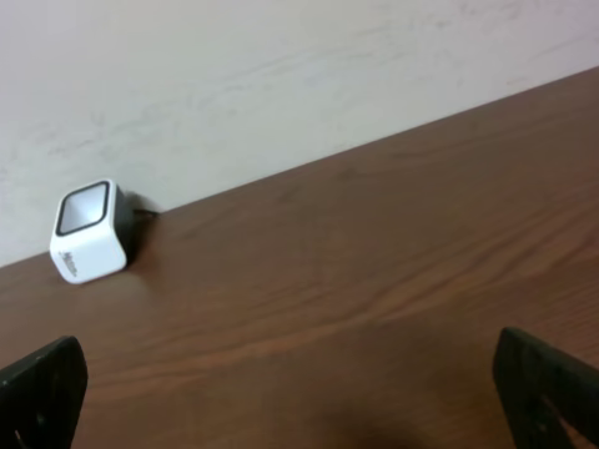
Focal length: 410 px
Depth check: which is nearer the camera, pixel 165,287 or pixel 104,418? pixel 104,418
depth from camera for pixel 186,201
[millimetres] ~599 mm
How far is pixel 298,425 from where the picture was taken? [millimetres] ~261 mm
